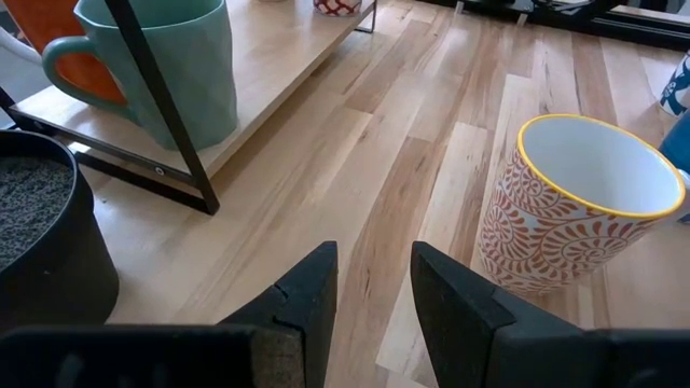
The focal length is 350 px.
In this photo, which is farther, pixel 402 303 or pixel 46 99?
pixel 46 99

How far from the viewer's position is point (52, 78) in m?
0.239

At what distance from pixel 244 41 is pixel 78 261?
0.301 meters

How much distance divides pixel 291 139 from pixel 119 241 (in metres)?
0.176

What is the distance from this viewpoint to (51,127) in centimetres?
28.1

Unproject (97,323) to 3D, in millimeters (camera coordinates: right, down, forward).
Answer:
(-158, 80, 218)

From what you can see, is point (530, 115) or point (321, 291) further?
point (530, 115)

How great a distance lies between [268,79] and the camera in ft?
1.138

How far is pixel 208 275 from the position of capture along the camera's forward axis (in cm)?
25.0

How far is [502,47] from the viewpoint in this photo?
0.528 meters

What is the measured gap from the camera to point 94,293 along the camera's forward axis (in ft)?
0.687

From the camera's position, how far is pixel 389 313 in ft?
0.782

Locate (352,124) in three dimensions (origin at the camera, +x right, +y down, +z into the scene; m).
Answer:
(0.005, -0.079, 0.379)

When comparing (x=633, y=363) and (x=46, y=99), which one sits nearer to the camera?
(x=633, y=363)

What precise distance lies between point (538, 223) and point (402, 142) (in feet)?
0.615

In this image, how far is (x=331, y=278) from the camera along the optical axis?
3.38 inches
